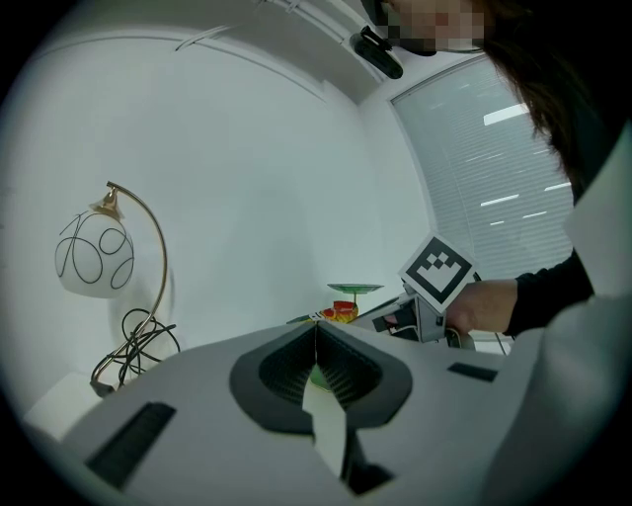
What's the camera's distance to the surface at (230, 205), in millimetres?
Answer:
360 mm.
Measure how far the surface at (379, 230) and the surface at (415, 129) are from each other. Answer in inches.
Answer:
My estimate is 29.1 in.
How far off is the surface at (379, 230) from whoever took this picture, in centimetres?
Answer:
83.7 cm, roughly.
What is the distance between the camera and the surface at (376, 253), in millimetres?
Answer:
Its depth is about 778 mm.
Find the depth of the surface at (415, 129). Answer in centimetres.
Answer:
Maybe 70.8 cm.
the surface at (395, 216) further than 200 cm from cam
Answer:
no
